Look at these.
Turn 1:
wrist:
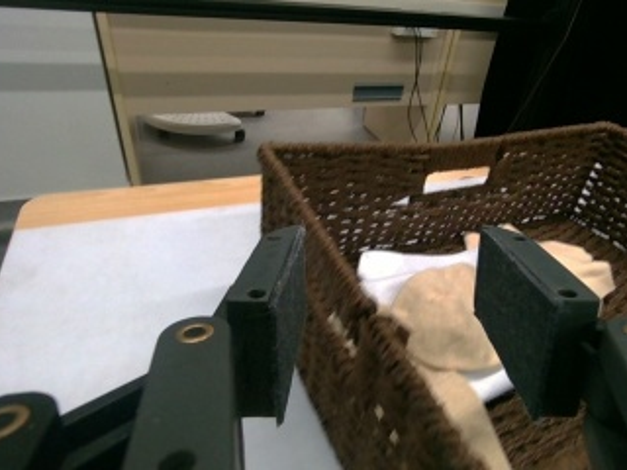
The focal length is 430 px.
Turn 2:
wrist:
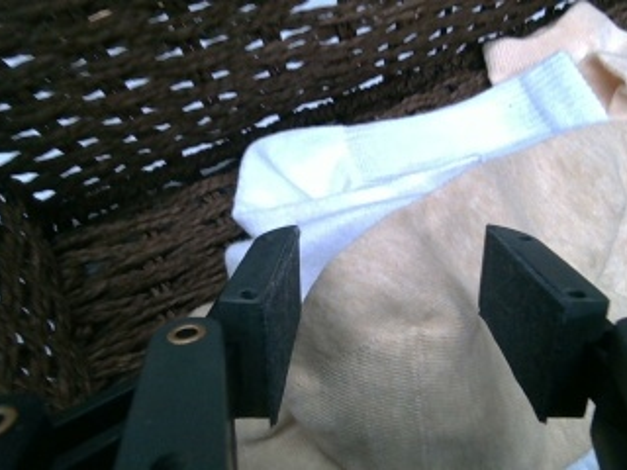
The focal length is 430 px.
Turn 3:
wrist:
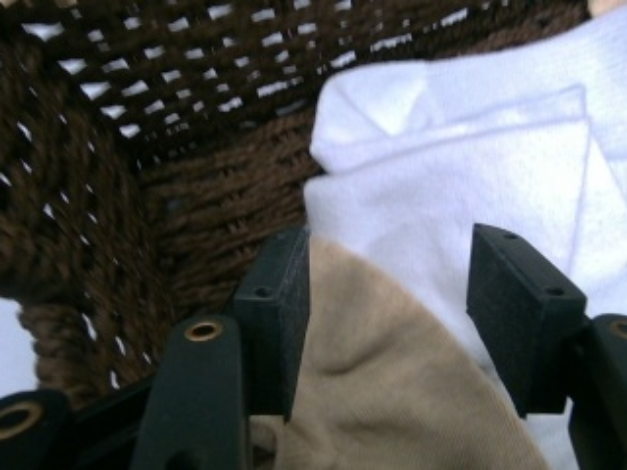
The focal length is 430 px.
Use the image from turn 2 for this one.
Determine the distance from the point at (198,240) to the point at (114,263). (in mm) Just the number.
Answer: 33
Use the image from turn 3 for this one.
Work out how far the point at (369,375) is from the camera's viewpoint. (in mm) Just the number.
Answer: 112
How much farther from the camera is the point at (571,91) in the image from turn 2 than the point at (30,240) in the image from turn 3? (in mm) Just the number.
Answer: 73
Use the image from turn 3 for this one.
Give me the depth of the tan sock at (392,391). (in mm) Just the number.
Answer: 108
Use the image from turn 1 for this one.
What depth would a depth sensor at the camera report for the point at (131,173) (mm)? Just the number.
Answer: 1506
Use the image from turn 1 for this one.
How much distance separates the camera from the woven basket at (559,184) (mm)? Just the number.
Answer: 446
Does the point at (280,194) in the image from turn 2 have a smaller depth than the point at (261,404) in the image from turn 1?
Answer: no
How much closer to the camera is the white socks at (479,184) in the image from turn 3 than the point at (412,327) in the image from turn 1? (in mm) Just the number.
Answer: 163
